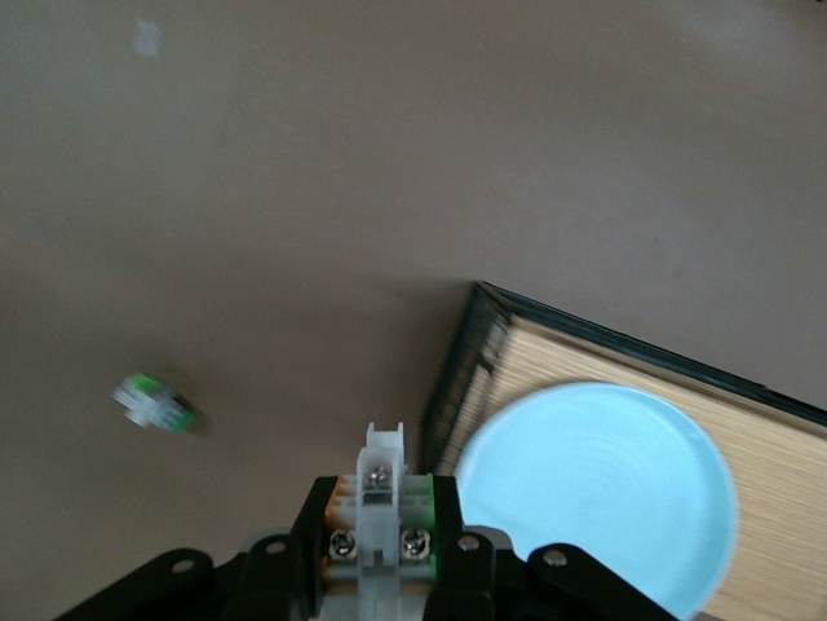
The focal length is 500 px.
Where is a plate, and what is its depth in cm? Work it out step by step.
Pixel: (601, 468)
Edges: (475, 434), (735, 532)
Span in pixels = sqrt((735 - 475)**2 + (532 - 434)**2) = 278 px
Physical span ~ 17.3 cm
Distance from the camera = focal length * physical span / span in pixels = 500 * 17.3 / 278 = 31.1 cm
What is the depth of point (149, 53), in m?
0.47
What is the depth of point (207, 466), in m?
0.52
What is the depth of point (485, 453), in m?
0.31
